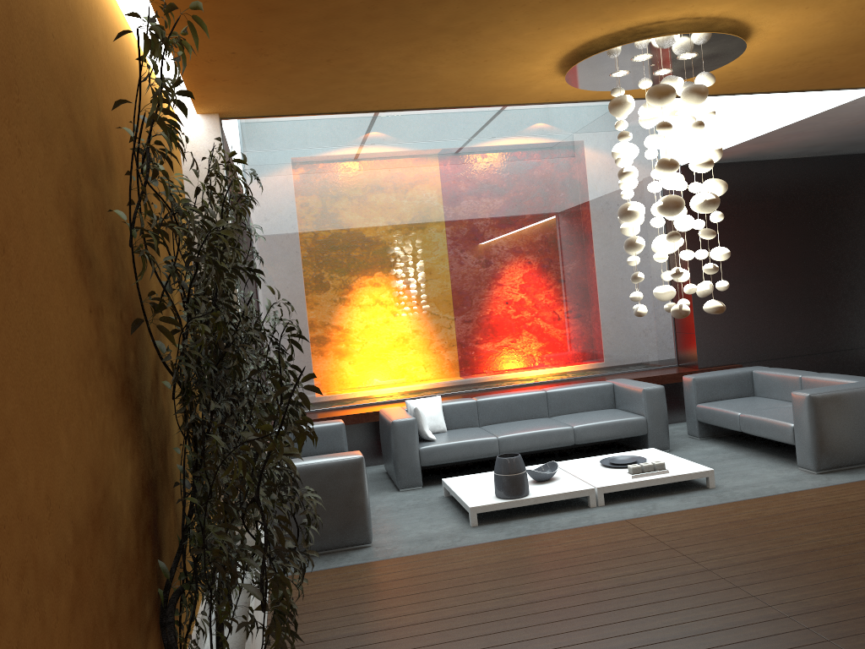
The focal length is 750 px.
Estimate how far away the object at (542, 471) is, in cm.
615.9
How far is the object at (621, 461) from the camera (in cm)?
645.6
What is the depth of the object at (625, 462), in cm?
645.7
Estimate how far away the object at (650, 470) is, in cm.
601.3
